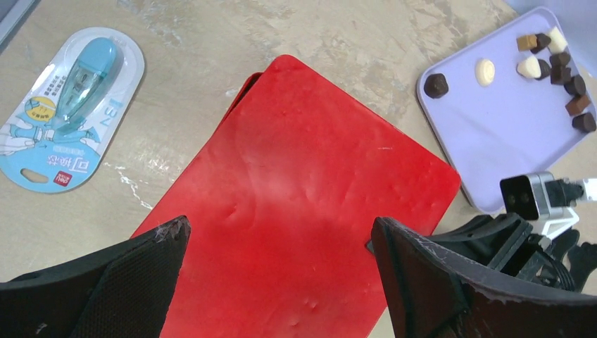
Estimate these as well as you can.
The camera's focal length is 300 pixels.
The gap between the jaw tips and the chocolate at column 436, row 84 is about 336 millimeters.
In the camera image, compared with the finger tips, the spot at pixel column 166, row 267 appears lower.
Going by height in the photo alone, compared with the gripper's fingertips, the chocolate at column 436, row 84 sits higher.
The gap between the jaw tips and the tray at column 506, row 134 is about 435 millimeters.
